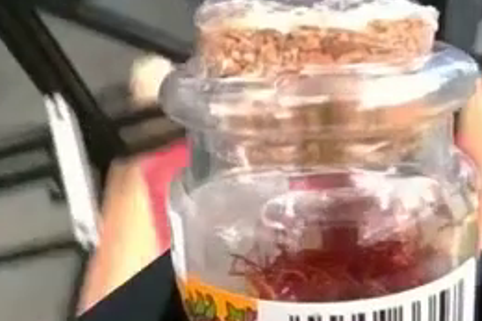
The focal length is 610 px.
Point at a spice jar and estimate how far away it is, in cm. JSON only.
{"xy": [325, 208], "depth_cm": 6.5}
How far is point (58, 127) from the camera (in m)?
0.62
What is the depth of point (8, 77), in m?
2.71
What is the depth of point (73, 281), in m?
0.59
